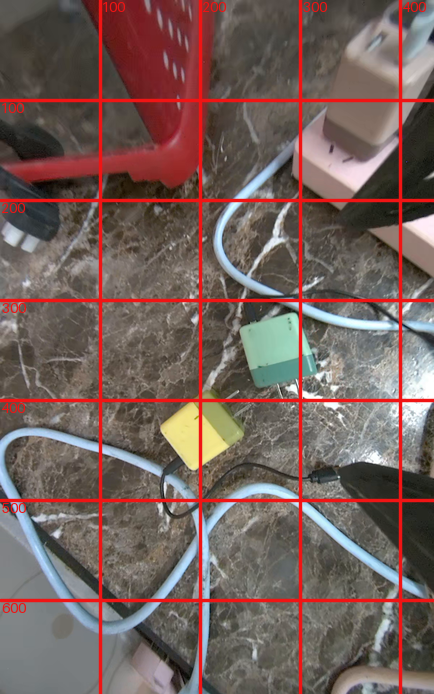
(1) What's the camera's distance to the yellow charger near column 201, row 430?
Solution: Around 17.5 cm
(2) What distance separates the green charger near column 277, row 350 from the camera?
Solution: Around 17.0 cm
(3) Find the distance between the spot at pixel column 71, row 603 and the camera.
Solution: Around 20.8 cm
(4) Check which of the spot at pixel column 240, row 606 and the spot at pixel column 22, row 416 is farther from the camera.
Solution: The spot at pixel column 22, row 416
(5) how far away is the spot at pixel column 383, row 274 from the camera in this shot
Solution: Around 18.6 cm
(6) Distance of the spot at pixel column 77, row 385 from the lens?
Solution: Around 22.2 cm
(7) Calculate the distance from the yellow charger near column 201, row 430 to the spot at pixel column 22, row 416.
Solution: Around 17.1 cm
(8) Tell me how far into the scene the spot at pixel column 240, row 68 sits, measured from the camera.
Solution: Around 21.6 cm
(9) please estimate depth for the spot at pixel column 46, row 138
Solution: Around 20.3 cm
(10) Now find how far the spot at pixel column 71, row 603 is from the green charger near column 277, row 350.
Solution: Around 27.1 cm
